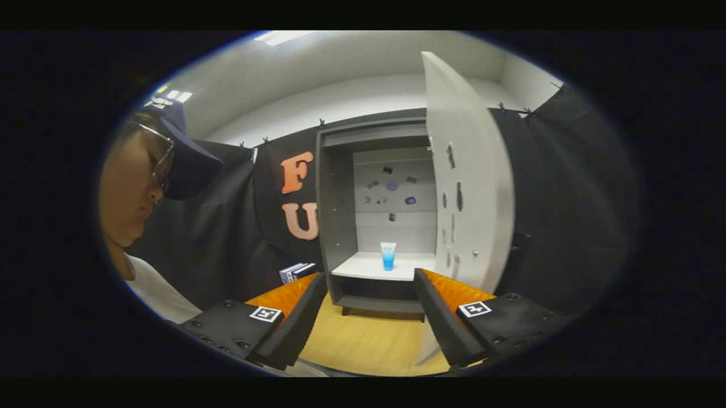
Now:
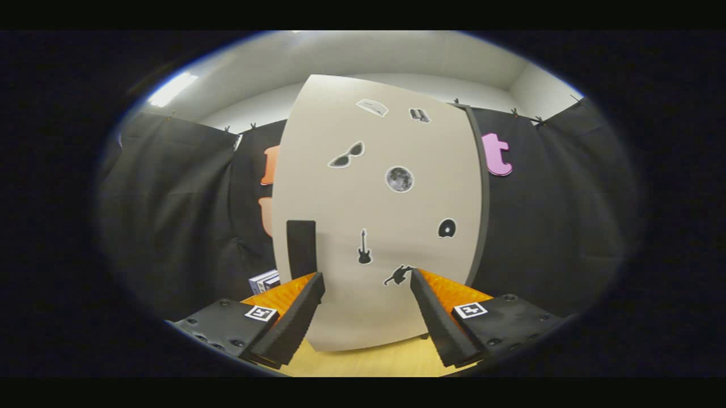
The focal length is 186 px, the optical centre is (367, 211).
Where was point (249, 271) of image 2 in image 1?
[277, 267]
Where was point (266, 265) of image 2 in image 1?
[292, 261]
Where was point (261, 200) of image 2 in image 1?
[284, 206]
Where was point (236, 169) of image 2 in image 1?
[258, 181]
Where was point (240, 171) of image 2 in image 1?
[261, 183]
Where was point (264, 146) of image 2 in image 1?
[279, 158]
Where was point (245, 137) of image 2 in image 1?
[260, 151]
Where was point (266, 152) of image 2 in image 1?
[283, 163]
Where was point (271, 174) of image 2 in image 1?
[290, 183]
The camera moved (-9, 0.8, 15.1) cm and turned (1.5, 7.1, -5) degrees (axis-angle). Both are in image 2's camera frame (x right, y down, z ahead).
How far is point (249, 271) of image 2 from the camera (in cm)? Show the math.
Same point in image 1: (277, 267)
Lens distortion: too large to triangulate
Estimated depth ≈ 106.3 cm
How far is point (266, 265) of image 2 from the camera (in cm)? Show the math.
Same point in image 1: (292, 261)
Lens distortion: too large to triangulate
Estimated depth ≈ 106.0 cm
